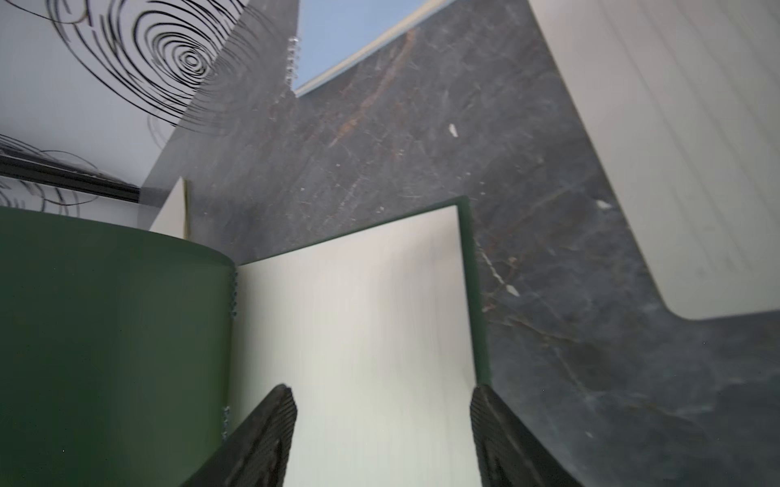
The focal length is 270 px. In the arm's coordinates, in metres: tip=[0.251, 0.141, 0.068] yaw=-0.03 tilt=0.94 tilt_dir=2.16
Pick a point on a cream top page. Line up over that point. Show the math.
Cream top page: at (350, 327)
Spot straight below the gripper: (453, 373)
Offset right in the picture ≈ -0.072 m
Offset up in the picture ≈ 0.020 m
Picture right, in the arm's axes = (cos(yaw), sin(yaw)) = (cos(-0.03), sin(-0.03)) = (1.000, -0.030)
Picture up, in the arm's axes = (-sin(yaw), cos(yaw)) = (0.030, 1.000)
Move = offset right · picture right + offset up · picture up = -0.072 · (1.000, -0.030) + 0.020 · (0.030, 1.000) = (-0.071, 0.022) m
Goal = tip + move = (0.251, 0.141) + (-0.071, 0.022) = (0.180, 0.163) m
Length of the move = √((-0.071)² + 0.022²) = 0.074 m
Lined up before the move (within 0.02 m)? 0.074 ≥ 0.02, so no
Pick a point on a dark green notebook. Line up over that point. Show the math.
Dark green notebook: at (128, 347)
Spot straight below the gripper: (453, 373)
Offset right in the picture ≈ -0.190 m
Offset up in the picture ≈ 0.006 m
Picture right, in the arm's axes = (cos(yaw), sin(yaw)) = (cos(-0.03), sin(-0.03)) = (1.000, -0.030)
Picture up, in the arm's axes = (-sin(yaw), cos(yaw)) = (0.030, 1.000)
Move = offset right · picture right + offset up · picture up = -0.190 · (1.000, -0.030) + 0.006 · (0.030, 1.000) = (-0.190, 0.012) m
Goal = tip + move = (0.251, 0.141) + (-0.190, 0.012) = (0.061, 0.153) m
Length of the move = √((-0.190)² + 0.012²) = 0.190 m
Lined up before the move (within 0.02 m)? 0.190 ≥ 0.02, so no
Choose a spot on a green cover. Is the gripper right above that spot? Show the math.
Green cover: at (115, 298)
Spot straight below the gripper: (453, 373)
Offset right in the picture ≈ -0.186 m
Offset up in the picture ≈ 0.036 m
Picture right, in the arm's axes = (cos(yaw), sin(yaw)) = (cos(-0.03), sin(-0.03)) = (1.000, -0.030)
Picture up, in the arm's axes = (-sin(yaw), cos(yaw)) = (0.030, 1.000)
Move = offset right · picture right + offset up · picture up = -0.186 · (1.000, -0.030) + 0.036 · (0.030, 1.000) = (-0.185, 0.042) m
Goal = tip + move = (0.251, 0.141) + (-0.185, 0.042) = (0.066, 0.183) m
Length of the move = √((-0.185)² + 0.042²) = 0.190 m
Lined up (within 0.02 m)? 0.190 ≥ 0.02, so no
